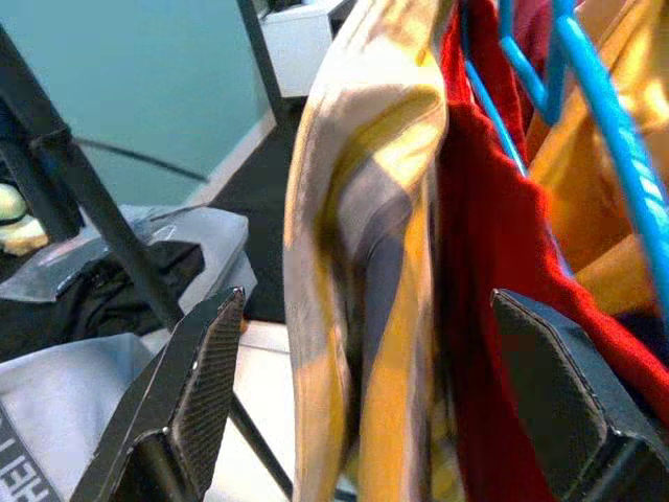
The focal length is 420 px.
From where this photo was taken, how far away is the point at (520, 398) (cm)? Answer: 9.3 centimetres
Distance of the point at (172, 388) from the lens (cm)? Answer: 7.3 centimetres
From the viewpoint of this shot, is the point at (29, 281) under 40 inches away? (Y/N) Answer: Y
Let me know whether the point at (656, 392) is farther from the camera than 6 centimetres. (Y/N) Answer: Y
